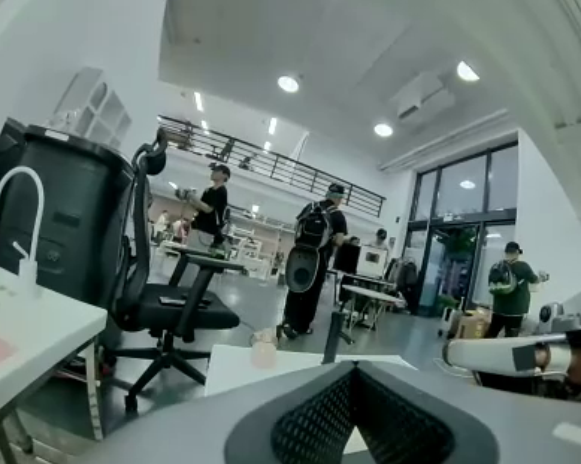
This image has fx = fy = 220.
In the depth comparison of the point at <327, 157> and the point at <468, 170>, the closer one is the point at <468, 170>.
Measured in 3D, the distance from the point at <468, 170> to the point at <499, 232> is 1.86m.
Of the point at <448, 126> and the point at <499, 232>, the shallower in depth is the point at <499, 232>.
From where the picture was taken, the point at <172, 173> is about 5.35m away.
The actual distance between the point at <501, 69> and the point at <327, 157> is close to 5.69m.
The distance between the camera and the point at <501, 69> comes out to 0.91m.
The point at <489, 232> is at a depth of 3.53m.
